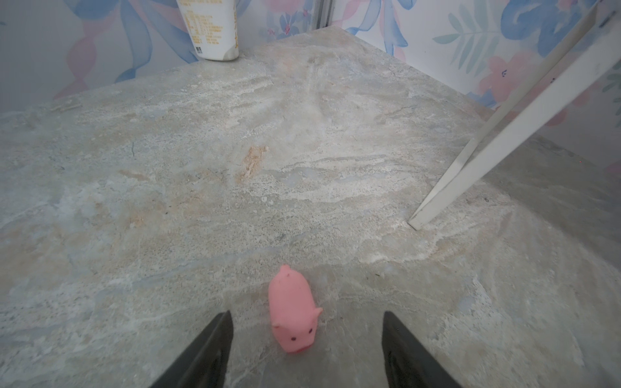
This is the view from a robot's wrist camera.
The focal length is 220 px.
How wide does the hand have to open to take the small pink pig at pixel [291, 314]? about 29 mm
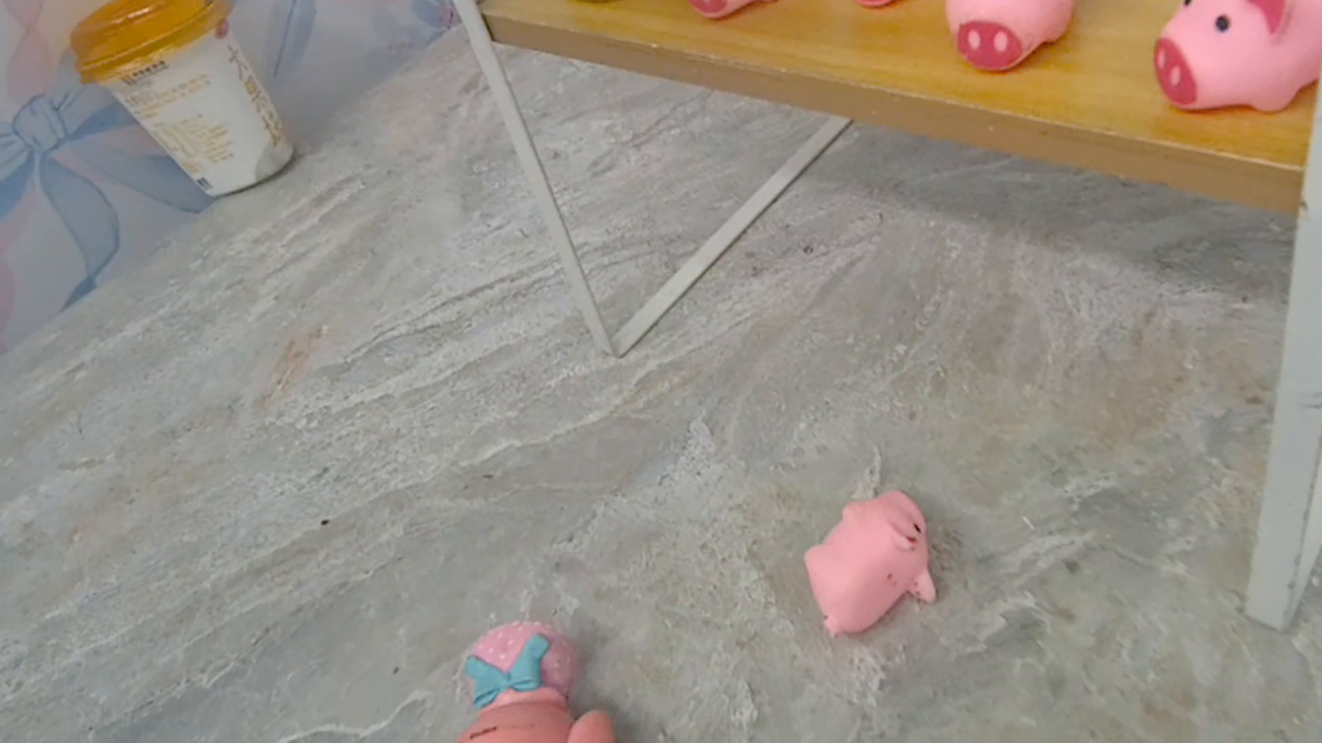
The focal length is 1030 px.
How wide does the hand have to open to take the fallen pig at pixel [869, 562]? about 40 mm
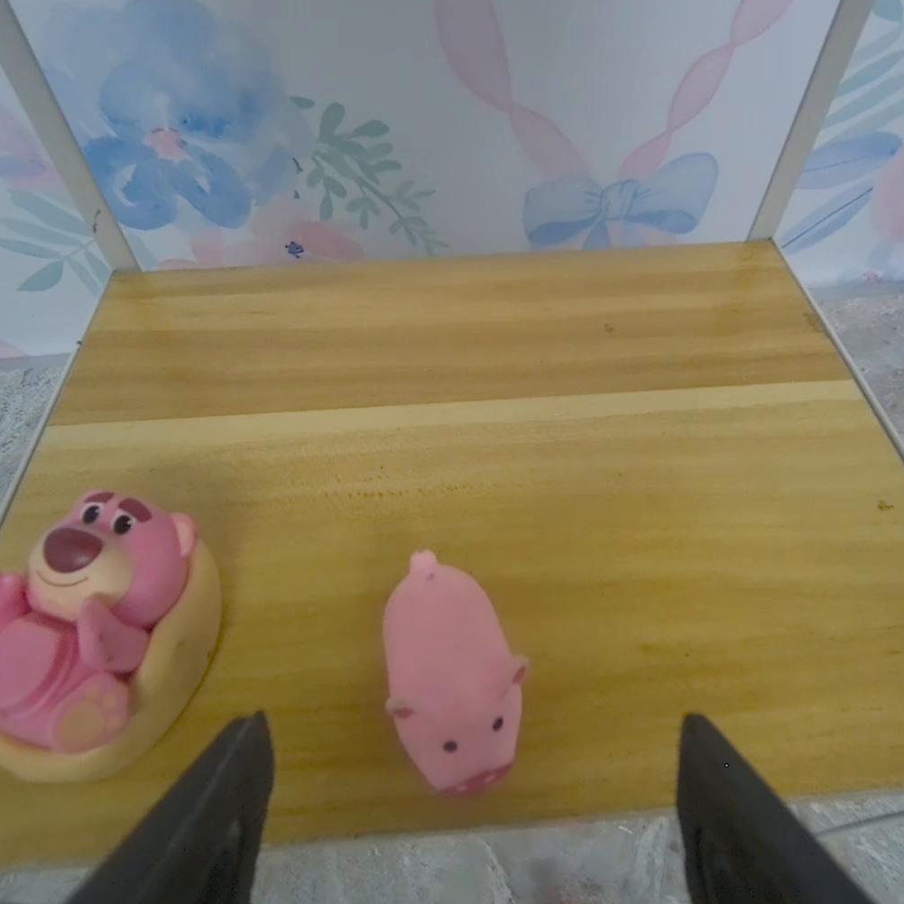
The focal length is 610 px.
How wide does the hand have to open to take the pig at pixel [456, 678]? about 33 mm
